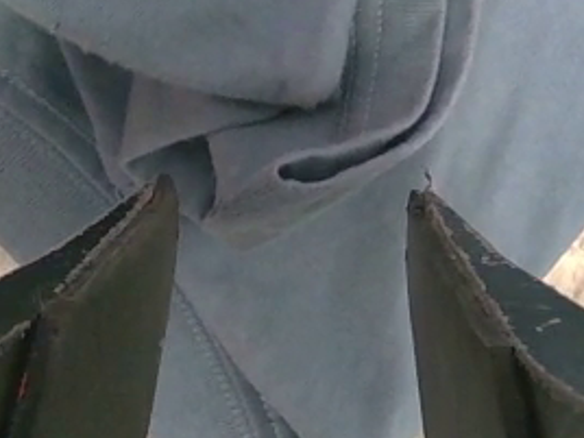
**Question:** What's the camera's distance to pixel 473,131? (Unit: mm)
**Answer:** 222 mm

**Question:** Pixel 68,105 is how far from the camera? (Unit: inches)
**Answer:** 7.4 in

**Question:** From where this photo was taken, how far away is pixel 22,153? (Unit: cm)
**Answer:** 18.9 cm

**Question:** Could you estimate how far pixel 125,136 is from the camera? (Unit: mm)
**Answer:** 178 mm

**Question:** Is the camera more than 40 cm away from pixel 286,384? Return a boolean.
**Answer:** false

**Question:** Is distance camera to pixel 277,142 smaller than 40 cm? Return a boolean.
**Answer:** true

